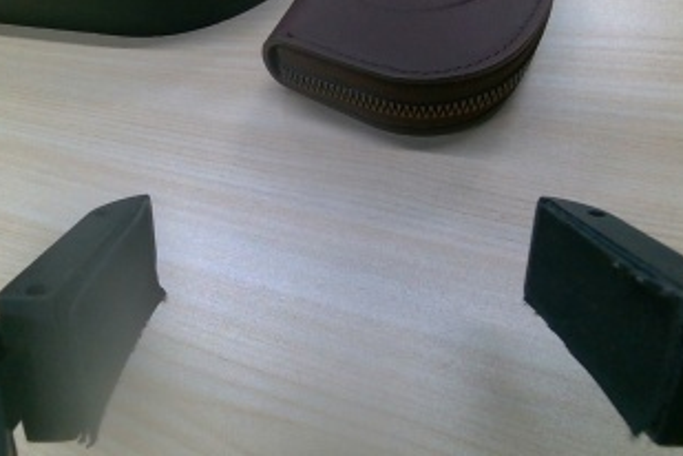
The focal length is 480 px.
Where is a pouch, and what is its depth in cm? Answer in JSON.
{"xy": [427, 16], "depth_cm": 15.5}
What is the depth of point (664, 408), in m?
0.065
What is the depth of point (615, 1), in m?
0.179
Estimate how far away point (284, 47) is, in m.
0.165
